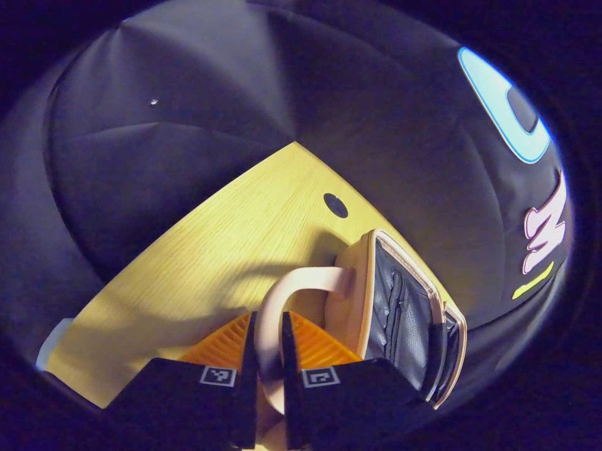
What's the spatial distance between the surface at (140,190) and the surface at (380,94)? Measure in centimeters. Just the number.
44.9
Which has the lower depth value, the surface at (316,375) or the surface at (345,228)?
surface at (316,375)
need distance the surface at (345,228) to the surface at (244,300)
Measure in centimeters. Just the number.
21.4
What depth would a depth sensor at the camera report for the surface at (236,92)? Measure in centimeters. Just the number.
25.4
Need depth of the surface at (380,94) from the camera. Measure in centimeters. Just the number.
23.9
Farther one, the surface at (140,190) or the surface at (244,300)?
surface at (140,190)
